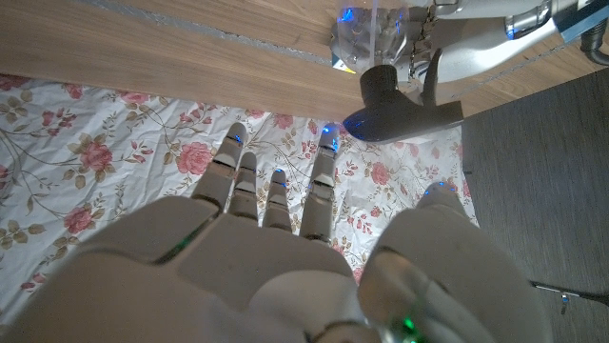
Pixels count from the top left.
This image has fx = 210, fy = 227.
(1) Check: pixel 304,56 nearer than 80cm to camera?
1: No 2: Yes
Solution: 2
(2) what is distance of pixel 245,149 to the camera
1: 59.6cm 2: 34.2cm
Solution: 1
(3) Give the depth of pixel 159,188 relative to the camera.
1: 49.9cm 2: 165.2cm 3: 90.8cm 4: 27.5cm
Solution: 1
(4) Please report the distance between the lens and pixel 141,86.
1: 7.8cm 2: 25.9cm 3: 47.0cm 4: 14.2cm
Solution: 3
